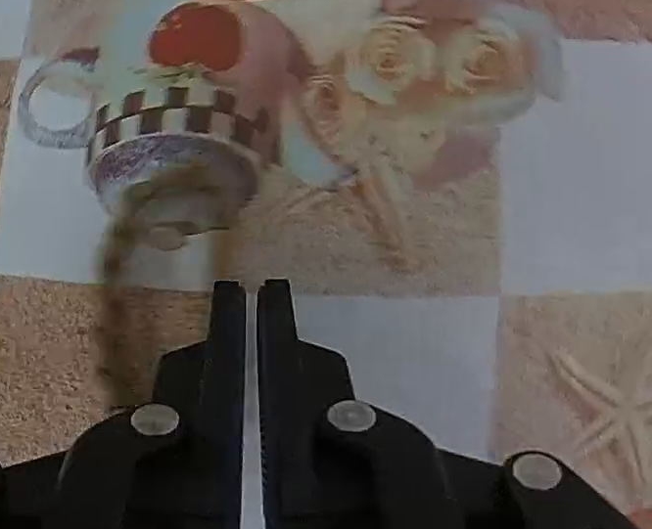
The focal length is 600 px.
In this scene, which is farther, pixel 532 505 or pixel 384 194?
pixel 384 194

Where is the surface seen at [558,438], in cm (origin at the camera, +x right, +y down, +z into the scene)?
(5.6, 4.4, 13.4)

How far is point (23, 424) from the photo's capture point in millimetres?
145

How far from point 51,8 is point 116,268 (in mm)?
81

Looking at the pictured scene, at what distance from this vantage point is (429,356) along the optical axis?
13.8 cm

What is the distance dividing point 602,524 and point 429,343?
7.4cm

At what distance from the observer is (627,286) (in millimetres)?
135

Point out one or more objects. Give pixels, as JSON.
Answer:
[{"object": "tan braided bracelet", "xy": [119, 283]}]

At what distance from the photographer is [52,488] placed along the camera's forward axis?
0.244ft

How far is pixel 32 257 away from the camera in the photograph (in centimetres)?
14.8

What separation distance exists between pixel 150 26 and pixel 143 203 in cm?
4.9

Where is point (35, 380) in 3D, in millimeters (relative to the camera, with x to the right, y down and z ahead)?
(-75, 34, 146)

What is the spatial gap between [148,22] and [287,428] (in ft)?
0.385

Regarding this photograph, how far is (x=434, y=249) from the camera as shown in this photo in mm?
139

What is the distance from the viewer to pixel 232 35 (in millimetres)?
147

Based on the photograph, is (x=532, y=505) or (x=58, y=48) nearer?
(x=532, y=505)

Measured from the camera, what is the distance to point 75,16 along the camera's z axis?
151 mm
